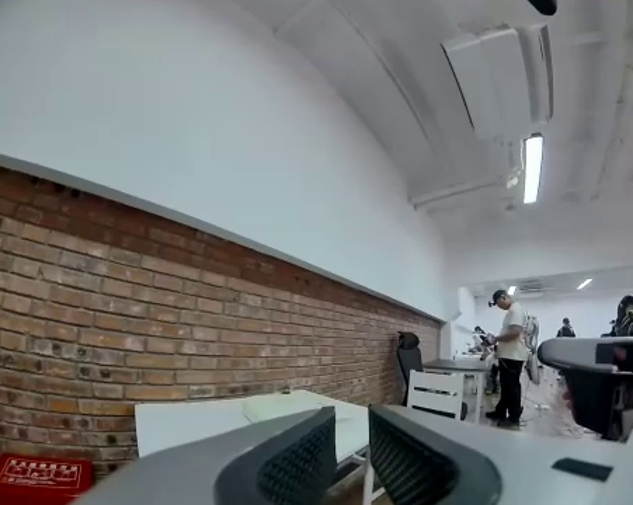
Tell me if the spot at [482, 277] is beyond 7000 mm from the camera.
=> Nope.
I want to know how far the spot at [424, 383] is from the camera. Report lengths in mm. Roughly is fine.
=> Approximately 1052 mm.
What depth would a depth sensor at the camera report for the spot at [221, 119]? Report lengths in mm. Roughly is fine.
=> Approximately 906 mm.
From the camera's point of view, is the spot at [275, 234] more than 2000 mm away?
=> Nope.
